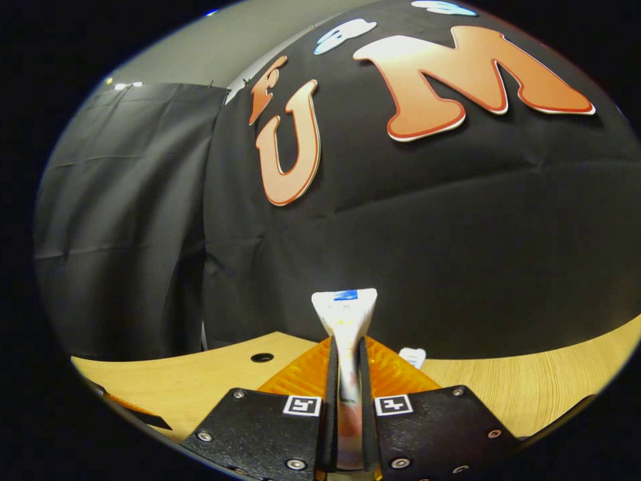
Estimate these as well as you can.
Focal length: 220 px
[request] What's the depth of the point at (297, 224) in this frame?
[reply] 17 inches.
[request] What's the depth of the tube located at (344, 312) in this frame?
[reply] 6 inches.
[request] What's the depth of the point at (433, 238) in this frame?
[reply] 9 inches.
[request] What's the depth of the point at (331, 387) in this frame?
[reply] 3 inches.
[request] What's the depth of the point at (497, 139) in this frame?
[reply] 6 inches.
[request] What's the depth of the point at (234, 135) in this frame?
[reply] 27 inches.
